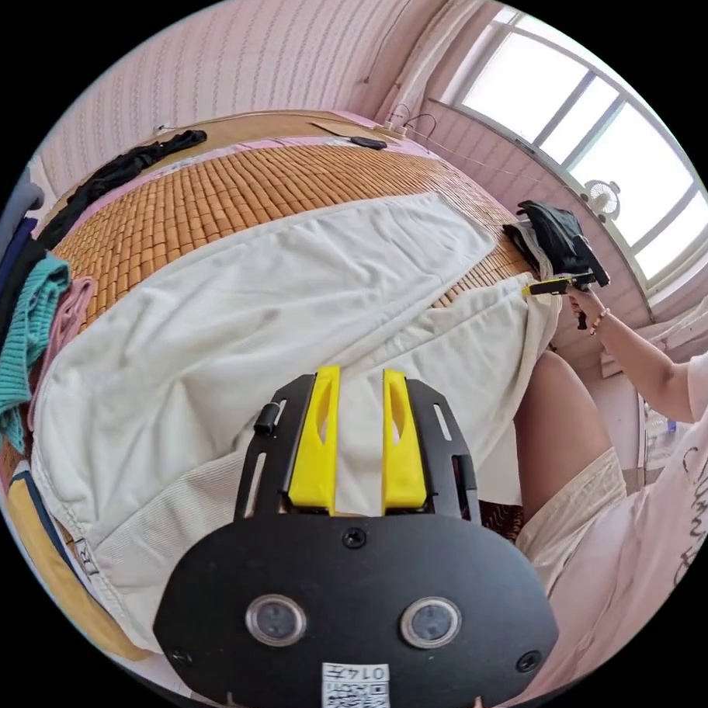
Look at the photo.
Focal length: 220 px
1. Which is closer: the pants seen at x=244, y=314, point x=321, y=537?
point x=321, y=537
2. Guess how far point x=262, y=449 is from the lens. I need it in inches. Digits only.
2.8
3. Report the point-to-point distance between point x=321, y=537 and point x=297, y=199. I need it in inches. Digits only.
18.0
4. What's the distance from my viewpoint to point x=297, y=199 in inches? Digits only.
13.5
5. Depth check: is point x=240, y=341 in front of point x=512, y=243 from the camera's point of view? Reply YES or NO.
YES
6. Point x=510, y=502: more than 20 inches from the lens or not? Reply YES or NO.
NO
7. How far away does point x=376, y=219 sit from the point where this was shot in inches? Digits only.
13.9
